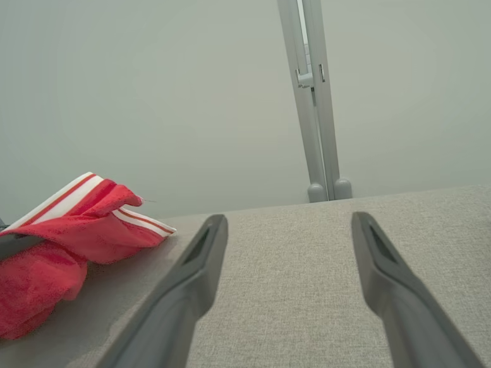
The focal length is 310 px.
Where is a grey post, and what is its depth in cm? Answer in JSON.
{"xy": [321, 98], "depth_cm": 66.2}
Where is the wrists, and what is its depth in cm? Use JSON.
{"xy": [177, 312], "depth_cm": 7.2}
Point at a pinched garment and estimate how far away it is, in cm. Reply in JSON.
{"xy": [45, 249], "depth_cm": 25.4}
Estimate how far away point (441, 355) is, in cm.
6.4
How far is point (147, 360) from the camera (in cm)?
6.0
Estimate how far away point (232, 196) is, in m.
0.804
